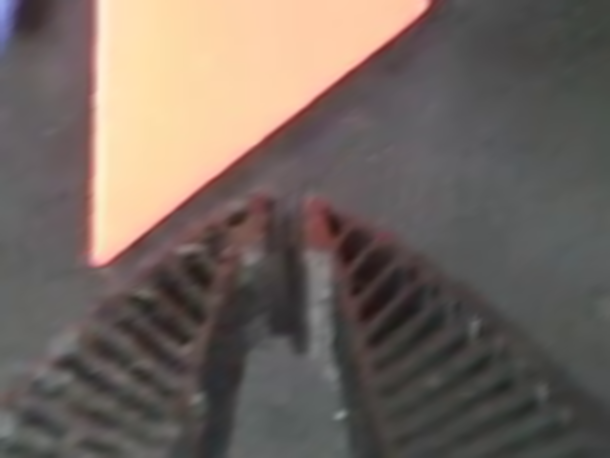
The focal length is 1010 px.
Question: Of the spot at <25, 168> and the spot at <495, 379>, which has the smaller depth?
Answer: The spot at <495, 379>

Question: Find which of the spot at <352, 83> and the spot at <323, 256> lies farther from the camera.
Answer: The spot at <352, 83>

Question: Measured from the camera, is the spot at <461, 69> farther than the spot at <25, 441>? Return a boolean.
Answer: True

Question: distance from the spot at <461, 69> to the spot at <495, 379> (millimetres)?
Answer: Approx. 68 mm

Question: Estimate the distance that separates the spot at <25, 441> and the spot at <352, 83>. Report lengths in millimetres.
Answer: Approx. 81 mm

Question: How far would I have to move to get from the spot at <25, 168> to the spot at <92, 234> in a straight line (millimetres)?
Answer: Approx. 15 mm

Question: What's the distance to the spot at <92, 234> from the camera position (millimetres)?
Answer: Approx. 168 mm

